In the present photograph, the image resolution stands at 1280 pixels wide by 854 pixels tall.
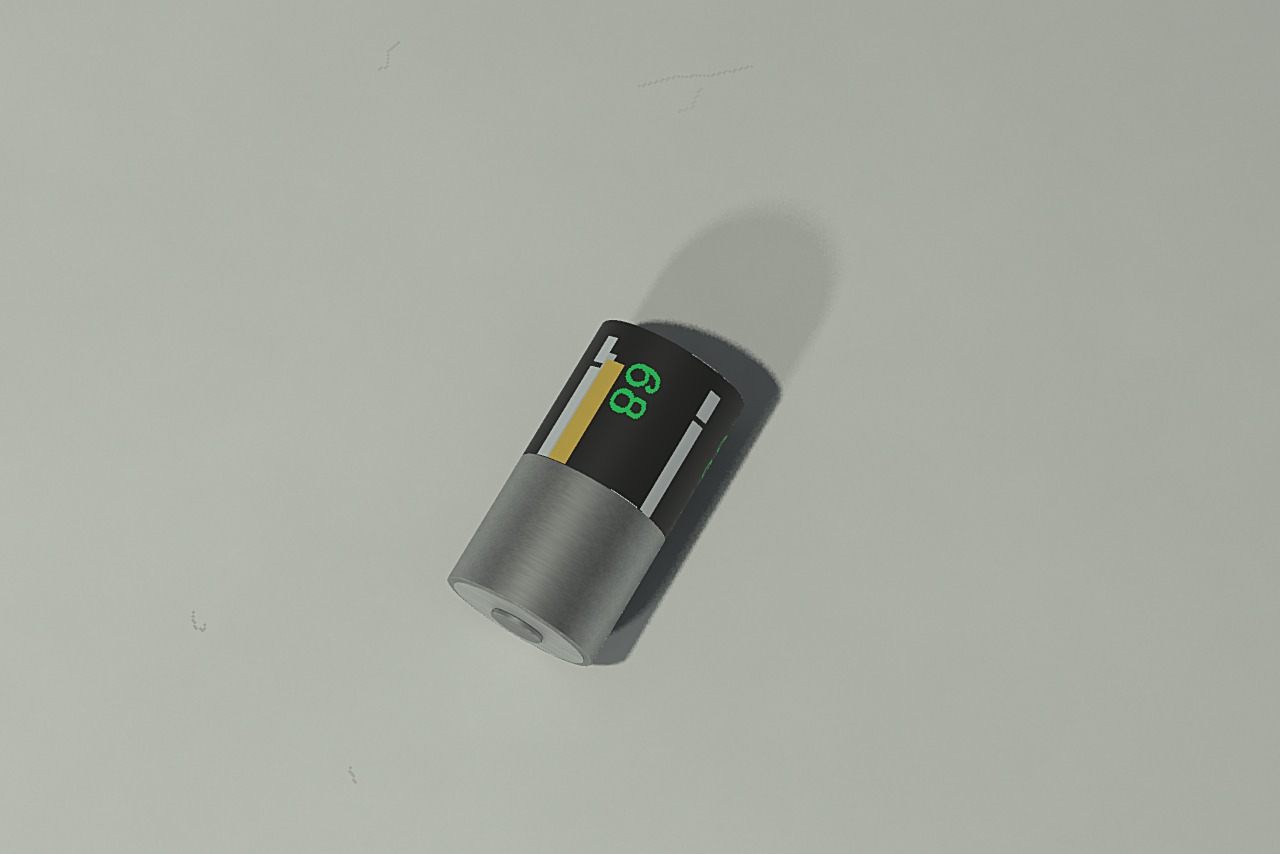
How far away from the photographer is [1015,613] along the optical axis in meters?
0.813

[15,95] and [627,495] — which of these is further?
[15,95]

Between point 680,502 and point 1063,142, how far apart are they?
116 mm

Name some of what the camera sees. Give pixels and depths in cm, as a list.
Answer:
- battery [597, 491]: 78.5 cm

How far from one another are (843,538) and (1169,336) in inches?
3.13

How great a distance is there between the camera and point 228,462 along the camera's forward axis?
0.820 meters

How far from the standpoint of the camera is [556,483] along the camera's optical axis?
0.786 metres

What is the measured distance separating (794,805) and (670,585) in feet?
0.167

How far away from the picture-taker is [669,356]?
792 mm

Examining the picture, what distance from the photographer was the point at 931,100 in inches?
33.08

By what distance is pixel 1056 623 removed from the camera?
813 mm

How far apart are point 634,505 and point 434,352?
6.4cm

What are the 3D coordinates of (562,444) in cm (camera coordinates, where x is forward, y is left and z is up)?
(79.0, 1.5, -0.3)

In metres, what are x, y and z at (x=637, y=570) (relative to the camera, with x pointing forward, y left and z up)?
(0.792, 0.000, -0.028)

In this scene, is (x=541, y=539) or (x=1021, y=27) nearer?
(x=541, y=539)

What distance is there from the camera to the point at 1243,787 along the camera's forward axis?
2.639 ft

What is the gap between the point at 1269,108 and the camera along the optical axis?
0.840 metres

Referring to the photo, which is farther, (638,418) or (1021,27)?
(1021,27)
